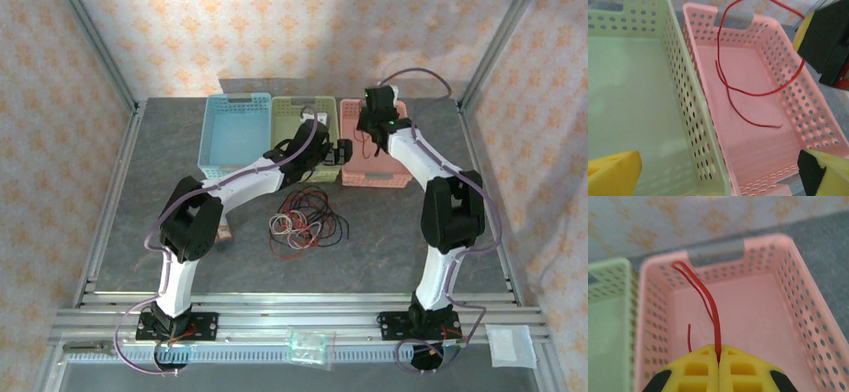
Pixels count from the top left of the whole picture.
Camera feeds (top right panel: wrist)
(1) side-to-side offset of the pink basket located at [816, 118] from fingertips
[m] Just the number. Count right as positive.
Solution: 0.173
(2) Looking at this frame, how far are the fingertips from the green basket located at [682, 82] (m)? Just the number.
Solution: 0.153
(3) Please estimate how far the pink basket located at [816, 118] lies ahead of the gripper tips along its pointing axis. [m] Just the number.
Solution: 0.171
